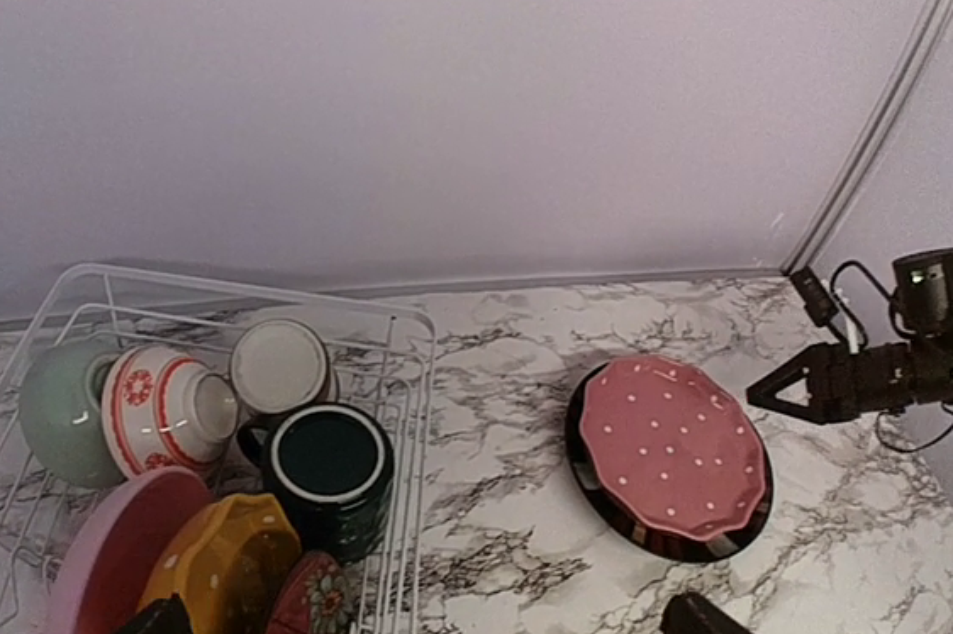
From this photo, how wide is the small pale cup @ column 282, row 365? No need to be exact. Reply in plain English.
For the small pale cup @ column 282, row 365, the width is 7 centimetres.
What's the camera's distance to the scalloped orange-yellow plate @ column 224, row 582? No need to be exact. Reply in plain English.
The distance between the lens and the scalloped orange-yellow plate @ column 224, row 582 is 23 centimetres.
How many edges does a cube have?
Twelve edges.
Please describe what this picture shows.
The picture shows a white wire rack of bowls, mugs and plates on a marble-patterned surface, with a dotted pink plate stacked on a dark plate and a black robotic arm at the right.
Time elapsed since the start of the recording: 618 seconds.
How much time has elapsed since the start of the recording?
618 seconds have elapsed since the start of the recording.
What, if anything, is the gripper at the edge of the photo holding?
The gripper does not appear to be holding anything.
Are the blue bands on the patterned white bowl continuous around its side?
The bands are red, not blue.
